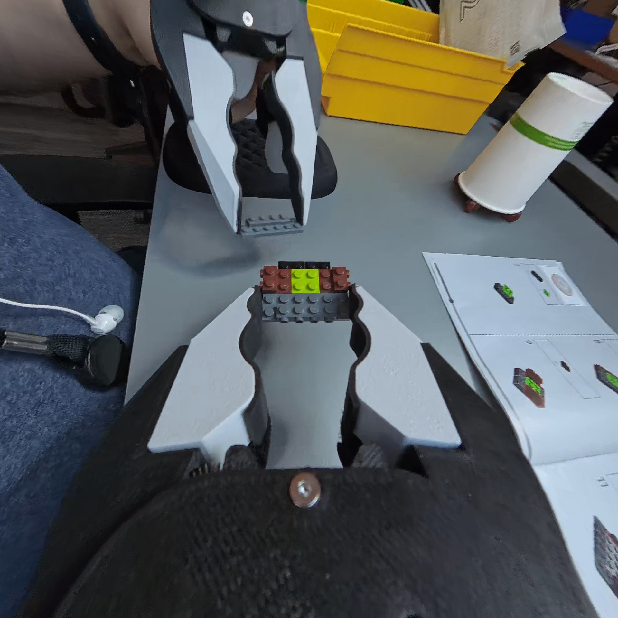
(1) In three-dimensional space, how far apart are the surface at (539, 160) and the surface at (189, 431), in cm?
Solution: 38.6 cm.
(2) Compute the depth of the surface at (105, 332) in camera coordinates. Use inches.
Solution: 6.3 in.
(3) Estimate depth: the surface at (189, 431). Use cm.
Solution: 6.5 cm.
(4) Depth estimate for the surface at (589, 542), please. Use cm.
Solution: 15.6 cm.
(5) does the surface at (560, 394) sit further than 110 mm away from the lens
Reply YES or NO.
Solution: YES.
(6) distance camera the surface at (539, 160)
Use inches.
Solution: 10.6 in.
